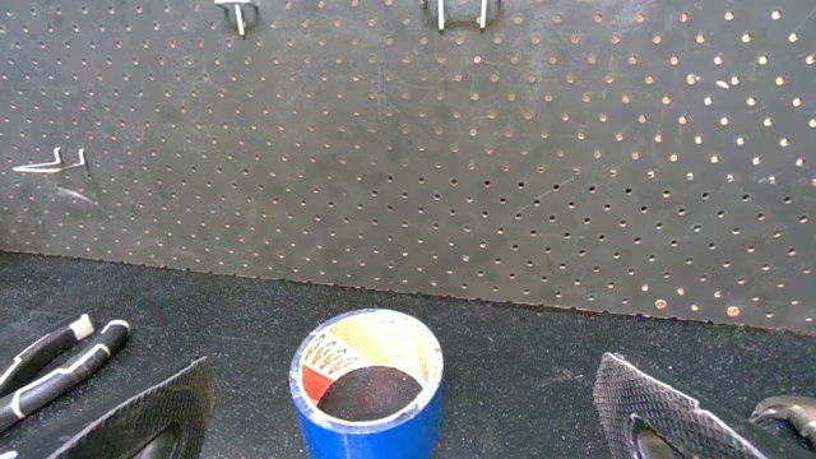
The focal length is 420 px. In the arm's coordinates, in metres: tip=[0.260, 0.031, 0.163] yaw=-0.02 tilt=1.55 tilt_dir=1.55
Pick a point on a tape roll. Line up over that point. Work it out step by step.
Tape roll: pixel (367, 374)
Spot straight below the gripper: below the picture
Error right in the picture ≈ -0.033 m
Error up in the picture ≈ 0.138 m
Picture right, in the arm's axes = (cos(yaw), sin(yaw)) = (cos(-0.02), sin(-0.02)) = (1.000, -0.020)
Picture up, in the arm's axes = (-sin(yaw), cos(yaw)) = (0.020, 1.000)
Move = error right * picture right + error up * picture up = -0.033 * (1.000, -0.020) + 0.138 * (0.020, 1.000) = (-0.030, 0.139) m
Goal = tip + move = (0.260, 0.031) + (-0.030, 0.139) = (0.230, 0.170) m
Length of the move = sqrt((-0.030)^2 + 0.139^2) = 0.142 m
Lined up to begin with (within 0.02 m)? 0.142 >= 0.02, so no
